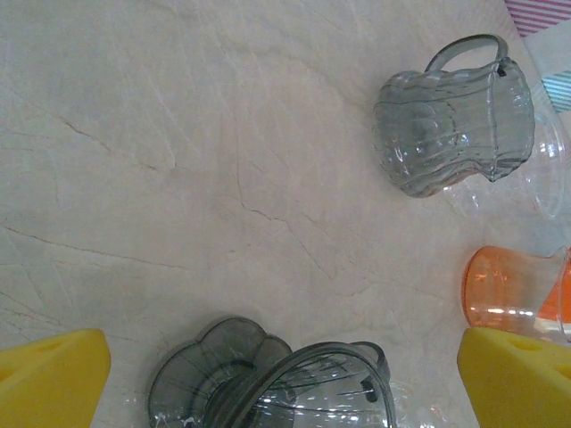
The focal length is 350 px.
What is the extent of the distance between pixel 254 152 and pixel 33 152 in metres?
0.118

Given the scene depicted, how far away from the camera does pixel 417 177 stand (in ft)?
0.929

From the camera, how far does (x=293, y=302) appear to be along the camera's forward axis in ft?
0.782

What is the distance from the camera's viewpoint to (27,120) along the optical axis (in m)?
0.153

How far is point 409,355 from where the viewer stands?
0.317 m

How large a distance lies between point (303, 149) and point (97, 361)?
19.3cm

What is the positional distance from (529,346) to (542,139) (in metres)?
0.568

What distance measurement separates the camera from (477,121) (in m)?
0.234

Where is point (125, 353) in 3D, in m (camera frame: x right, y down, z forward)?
(-0.077, 0.069, 0.173)

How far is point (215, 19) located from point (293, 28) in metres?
0.064

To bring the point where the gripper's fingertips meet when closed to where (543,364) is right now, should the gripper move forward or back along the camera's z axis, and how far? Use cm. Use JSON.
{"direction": "back", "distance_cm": 2.4}

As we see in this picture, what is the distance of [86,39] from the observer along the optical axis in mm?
168

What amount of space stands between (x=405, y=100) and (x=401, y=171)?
5.5cm

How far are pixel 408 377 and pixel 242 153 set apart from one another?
250 millimetres

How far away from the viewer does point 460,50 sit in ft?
0.985

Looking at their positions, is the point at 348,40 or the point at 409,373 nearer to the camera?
the point at 348,40

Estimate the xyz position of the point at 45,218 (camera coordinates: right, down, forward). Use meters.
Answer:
(-0.105, 0.001, 0.155)

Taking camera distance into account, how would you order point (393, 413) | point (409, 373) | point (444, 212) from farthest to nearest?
point (444, 212)
point (409, 373)
point (393, 413)

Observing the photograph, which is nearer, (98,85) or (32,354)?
(32,354)

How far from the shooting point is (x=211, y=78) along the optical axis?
0.208m

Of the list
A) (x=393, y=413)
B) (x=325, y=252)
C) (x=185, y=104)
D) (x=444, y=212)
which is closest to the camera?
(x=393, y=413)

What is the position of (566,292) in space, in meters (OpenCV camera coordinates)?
(0.257, 0.069, 0.310)

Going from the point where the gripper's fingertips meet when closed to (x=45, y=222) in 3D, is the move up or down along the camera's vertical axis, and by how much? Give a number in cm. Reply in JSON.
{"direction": "up", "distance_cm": 3.2}

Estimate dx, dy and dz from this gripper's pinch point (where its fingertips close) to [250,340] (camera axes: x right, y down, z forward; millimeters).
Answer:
(-18, 38, 111)

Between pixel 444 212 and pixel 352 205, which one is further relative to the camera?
pixel 444 212

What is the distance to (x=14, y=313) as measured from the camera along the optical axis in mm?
147

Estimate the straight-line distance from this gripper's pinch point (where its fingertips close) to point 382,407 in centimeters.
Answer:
10.6
